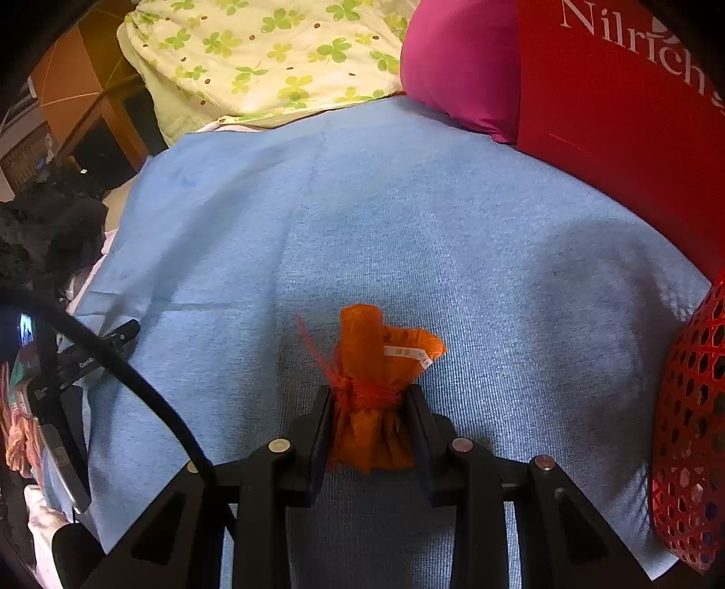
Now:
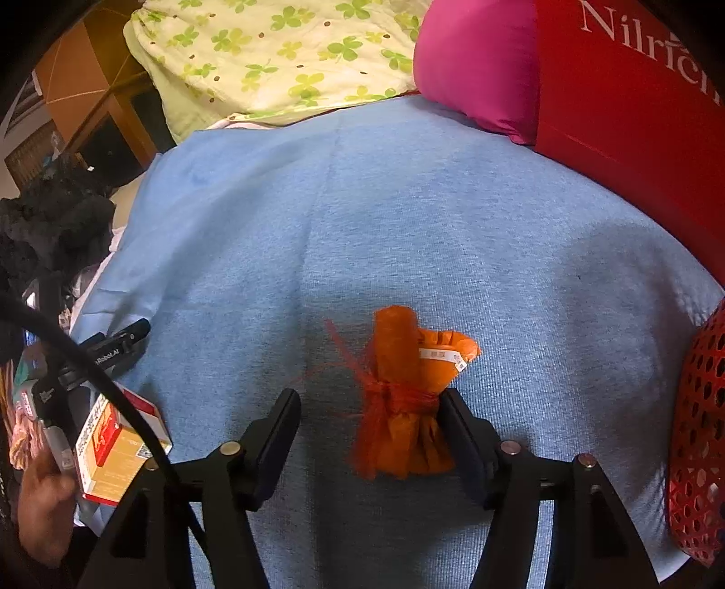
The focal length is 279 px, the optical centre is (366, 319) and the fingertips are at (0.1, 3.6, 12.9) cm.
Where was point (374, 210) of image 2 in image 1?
[351, 211]
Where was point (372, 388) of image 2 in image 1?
[337, 384]
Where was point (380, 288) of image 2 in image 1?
[353, 287]
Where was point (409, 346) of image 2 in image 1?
[374, 343]
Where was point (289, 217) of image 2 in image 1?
[270, 219]
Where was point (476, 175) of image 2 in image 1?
[455, 175]
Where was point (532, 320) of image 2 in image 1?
[503, 317]
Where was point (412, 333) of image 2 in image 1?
[377, 330]
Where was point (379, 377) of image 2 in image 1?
[344, 374]
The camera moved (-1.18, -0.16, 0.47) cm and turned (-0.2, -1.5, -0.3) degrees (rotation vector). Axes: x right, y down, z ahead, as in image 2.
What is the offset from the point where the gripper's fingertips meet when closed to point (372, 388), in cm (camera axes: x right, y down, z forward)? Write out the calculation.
Same point in image 1: (337, 384)
Lens distortion: small
With the camera's turn undone = (337, 384) rotated by (0.2, 1.5, 0.3) degrees = (344, 383)
Parallax in x = 344 - 372 = -28 px
Pixels from centre = 344 - 366 = -22 px
Depth = (focal length * move right - pixels from centre * move ahead) / parallax = (279 * (-1.18) - (-22) * 0.47) / (-28) = (-329.22 - (-10.34)) / (-28) = -318.88 / (-28) = 11.4 cm
Right of the camera = (x - centre x) * depth / focal length = (372 - 366) * 11.4 / 279 = 0.2 cm
Down from the camera = (y - centre y) * depth / focal length = (388 - 319) * 11.4 / 279 = 2.8 cm
From the fingertips = (right, down, depth) - fingertips = (0.2, 2.8, 11.4) - (0.1, 3.6, 12.9) = (0.1, -0.8, -1.5) cm
Is that point where the fingertips would close? maybe
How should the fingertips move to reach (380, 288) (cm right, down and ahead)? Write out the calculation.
Same point in image 1: (353, 287)
Lens distortion: small
With the camera's turn undone = (353, 287) rotated by (0.2, 1.5, 0.3) degrees = (360, 286)
Parallax in x = 360 - 380 = -20 px
Pixels from centre = 360 - 366 = -6 px
Depth = (focal length * move right - pixels from centre * move ahead) / parallax = (279 * (-1.18) - (-6) * 0.47) / (-20) = (-329.22 - (-2.82)) / (-20) = -326.4 / (-20) = 16.3 cm
Right of the camera = (x - centre x) * depth / focal length = (380 - 366) * 16.3 / 279 = 0.8 cm
Down from the camera = (y - centre y) * depth / focal length = (288 - 319) * 16.3 / 279 = -1.8 cm
From the fingertips = (right, down, depth) - fingertips = (0.8, -1.8, 16.3) - (0.1, 3.6, 12.9) = (0.7, -5.4, 3.4) cm
Is that point where the fingertips would close? no
